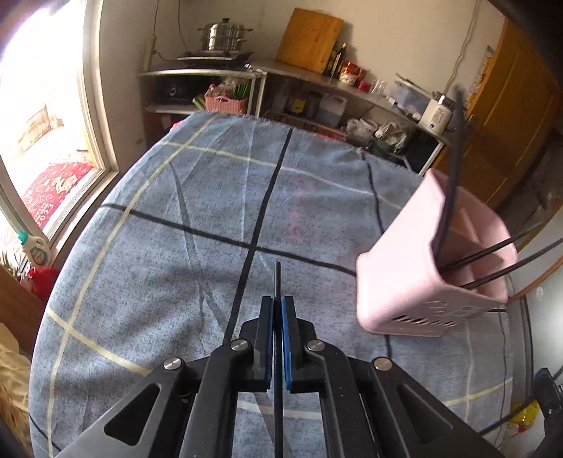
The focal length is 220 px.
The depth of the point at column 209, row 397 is 0.05 m.
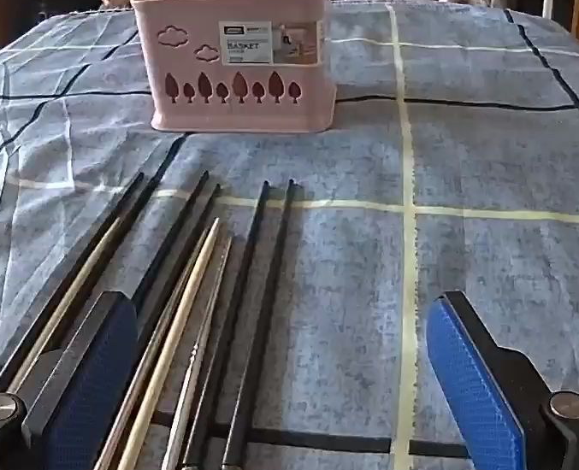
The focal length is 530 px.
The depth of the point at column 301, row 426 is 0.20 m.
